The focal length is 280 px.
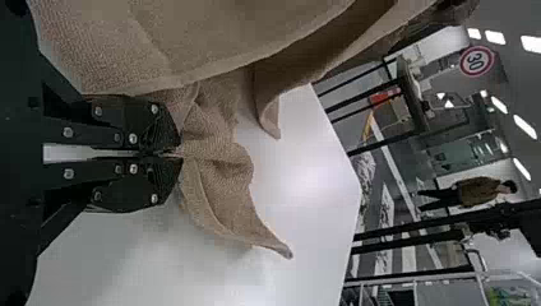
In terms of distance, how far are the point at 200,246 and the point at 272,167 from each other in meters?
0.161

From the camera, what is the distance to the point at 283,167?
1.339 ft

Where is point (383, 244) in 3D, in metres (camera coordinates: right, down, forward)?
(0.815, 0.693, 2.067)

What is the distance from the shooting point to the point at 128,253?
20.0 centimetres

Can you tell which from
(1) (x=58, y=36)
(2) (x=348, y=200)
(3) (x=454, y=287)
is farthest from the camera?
(3) (x=454, y=287)

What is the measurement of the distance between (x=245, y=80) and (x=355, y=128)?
12.132 feet

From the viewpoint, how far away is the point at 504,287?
1.214 meters

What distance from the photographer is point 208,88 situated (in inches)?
12.29

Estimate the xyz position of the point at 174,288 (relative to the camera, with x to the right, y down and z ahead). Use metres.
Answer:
(-0.079, 0.108, 0.217)

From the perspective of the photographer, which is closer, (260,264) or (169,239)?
(169,239)

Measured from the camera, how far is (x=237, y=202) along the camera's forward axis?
0.290m

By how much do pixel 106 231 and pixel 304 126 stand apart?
0.379 meters

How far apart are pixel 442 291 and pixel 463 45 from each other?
4.522 meters

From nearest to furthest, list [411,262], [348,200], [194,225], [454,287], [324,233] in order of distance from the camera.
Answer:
[194,225] → [324,233] → [348,200] → [454,287] → [411,262]

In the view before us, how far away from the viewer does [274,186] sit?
37.4 cm

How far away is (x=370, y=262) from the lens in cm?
268.6

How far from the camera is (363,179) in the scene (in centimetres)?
346.1

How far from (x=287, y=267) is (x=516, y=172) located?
7040mm

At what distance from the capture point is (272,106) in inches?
16.31

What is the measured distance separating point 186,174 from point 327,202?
0.300 m

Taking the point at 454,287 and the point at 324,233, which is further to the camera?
the point at 454,287

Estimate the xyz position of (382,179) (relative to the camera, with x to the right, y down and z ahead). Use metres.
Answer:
(1.657, 0.421, 4.264)

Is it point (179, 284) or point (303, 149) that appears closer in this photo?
point (179, 284)
